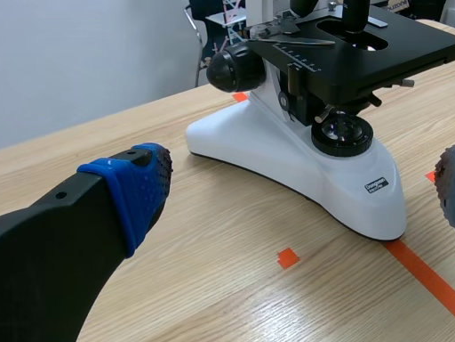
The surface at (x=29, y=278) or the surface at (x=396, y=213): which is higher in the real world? The surface at (x=29, y=278).
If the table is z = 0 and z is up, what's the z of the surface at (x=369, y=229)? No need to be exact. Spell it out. One inch.
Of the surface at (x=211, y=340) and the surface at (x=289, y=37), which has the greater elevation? The surface at (x=289, y=37).
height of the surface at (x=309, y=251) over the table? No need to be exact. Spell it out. Zero inches.
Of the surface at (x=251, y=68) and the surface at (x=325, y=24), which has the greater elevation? The surface at (x=325, y=24).
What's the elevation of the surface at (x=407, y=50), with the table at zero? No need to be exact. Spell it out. Seven inches.
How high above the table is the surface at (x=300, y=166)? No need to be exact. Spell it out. Two inches.
